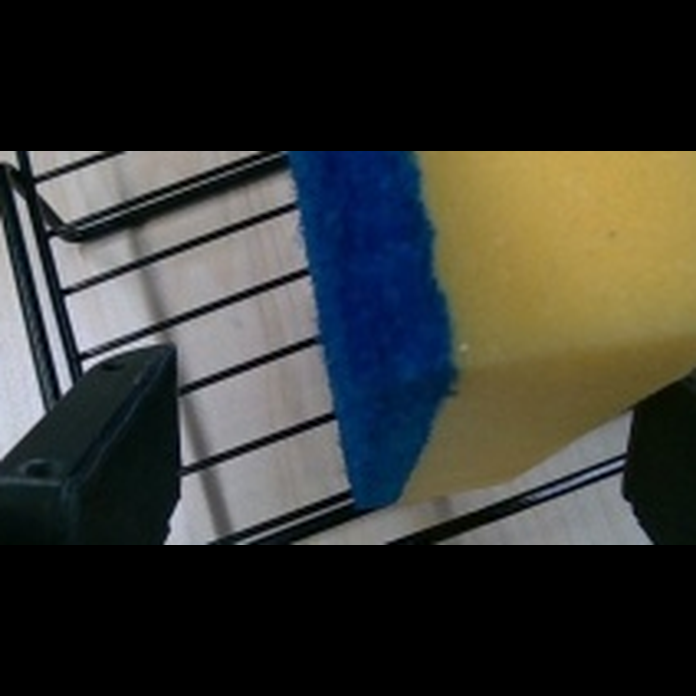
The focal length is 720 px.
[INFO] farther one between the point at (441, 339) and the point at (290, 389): point at (290, 389)
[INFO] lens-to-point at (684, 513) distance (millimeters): 89
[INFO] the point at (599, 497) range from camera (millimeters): 185
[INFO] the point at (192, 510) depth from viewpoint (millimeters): 189
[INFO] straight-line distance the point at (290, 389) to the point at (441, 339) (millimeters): 150
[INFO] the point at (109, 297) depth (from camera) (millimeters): 212
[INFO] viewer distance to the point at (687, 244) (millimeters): 53
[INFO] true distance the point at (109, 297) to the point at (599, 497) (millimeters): 148
